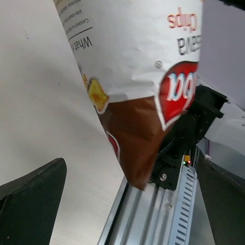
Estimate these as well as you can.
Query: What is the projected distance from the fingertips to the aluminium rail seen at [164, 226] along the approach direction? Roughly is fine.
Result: 2 inches
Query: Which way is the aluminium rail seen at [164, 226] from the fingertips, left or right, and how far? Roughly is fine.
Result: right 2 inches
